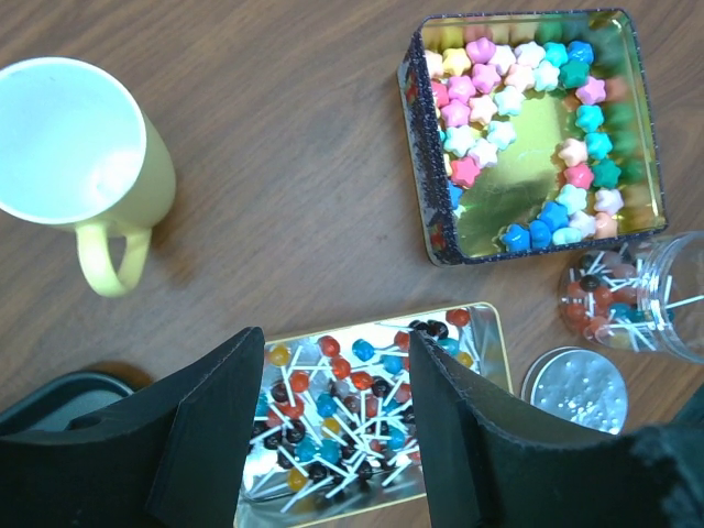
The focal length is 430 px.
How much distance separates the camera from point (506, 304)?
342mm

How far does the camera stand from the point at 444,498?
9.1cm

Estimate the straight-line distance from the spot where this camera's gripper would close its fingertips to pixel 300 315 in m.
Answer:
0.172

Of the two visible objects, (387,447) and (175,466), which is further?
(387,447)

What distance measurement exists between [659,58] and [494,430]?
456mm

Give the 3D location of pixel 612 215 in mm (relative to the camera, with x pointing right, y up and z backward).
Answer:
(207, 43, -347)

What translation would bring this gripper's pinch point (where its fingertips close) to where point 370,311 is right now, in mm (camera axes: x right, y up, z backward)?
(16, -9, -176)

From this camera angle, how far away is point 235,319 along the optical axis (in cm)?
30.8

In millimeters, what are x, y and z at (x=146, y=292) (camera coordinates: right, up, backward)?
(-149, -17, -300)

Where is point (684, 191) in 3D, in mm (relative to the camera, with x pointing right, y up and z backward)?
(290, 67, -377)

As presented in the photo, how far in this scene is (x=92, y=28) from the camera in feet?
1.000

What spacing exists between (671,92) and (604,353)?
0.798ft

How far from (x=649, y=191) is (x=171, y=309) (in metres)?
0.368

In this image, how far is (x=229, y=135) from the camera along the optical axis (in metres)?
0.316

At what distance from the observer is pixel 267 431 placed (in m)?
0.291

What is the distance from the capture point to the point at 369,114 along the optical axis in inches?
13.14

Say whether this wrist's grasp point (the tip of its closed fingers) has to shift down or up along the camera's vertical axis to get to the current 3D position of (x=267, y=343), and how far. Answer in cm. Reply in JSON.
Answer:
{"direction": "down", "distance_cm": 2.9}

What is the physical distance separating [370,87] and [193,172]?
15.0 cm

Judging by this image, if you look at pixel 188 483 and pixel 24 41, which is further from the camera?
pixel 24 41

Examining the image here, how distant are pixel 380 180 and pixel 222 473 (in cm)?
26.3

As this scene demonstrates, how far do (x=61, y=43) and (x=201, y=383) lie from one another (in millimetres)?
329

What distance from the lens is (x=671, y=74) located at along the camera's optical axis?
0.383 meters

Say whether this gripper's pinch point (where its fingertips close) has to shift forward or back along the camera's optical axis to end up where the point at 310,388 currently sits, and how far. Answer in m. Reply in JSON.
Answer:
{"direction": "forward", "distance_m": 0.156}

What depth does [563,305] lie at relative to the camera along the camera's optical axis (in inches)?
13.68

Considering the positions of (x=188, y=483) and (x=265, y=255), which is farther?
(x=265, y=255)
